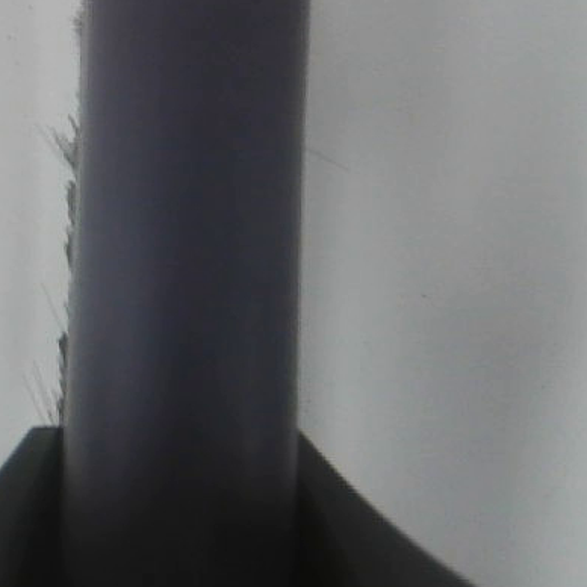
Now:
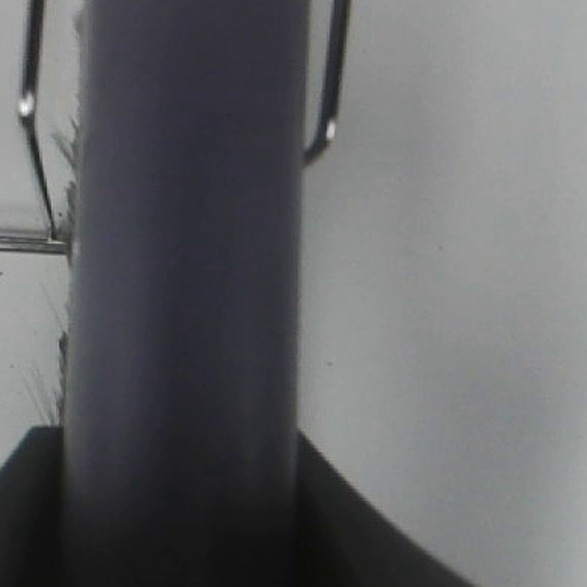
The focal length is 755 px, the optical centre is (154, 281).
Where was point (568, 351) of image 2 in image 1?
[521, 44]
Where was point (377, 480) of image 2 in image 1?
[339, 158]
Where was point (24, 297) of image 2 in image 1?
out of view
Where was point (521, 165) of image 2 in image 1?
out of view
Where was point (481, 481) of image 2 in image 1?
[435, 162]
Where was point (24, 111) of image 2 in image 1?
out of view
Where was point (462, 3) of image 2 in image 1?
out of view
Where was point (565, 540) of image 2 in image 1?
[508, 218]
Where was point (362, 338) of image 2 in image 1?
[330, 24]
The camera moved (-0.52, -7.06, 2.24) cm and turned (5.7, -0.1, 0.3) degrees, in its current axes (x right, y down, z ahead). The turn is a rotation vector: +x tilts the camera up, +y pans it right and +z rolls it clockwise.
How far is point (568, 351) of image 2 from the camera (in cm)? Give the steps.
In image 1: (521, 44)
Lens distortion: small
Corrected for the turn = (521, 44) rotated by (-5.7, 0.1, -0.3) degrees = (512, 122)
Parallax in y = 122 - 351 = -229 px
Pixels from centre = 122 - 281 = -159 px
Depth = (focal length * move down - pixels from centre * move ahead) / parallax = (755 * (-7.06) - (-159) * 2.24) / (-229) = (-5330.3 - (-356.16)) / (-229) = -4974.14 / (-229) = 21.7 cm
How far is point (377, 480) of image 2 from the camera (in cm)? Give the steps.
In image 1: (339, 158)
Lens distortion: small
Corrected for the turn = (339, 158) rotated by (-5.7, 0.1, -0.3) degrees = (338, 233)
Parallax in y = 233 - 480 = -247 px
Pixels from centre = 233 - 281 = -48 px
Depth = (focal length * move down - pixels from centre * move ahead) / parallax = (755 * (-7.06) - (-48) * 2.24) / (-247) = (-5330.3 - (-107.52)) / (-247) = -5222.78 / (-247) = 21.1 cm
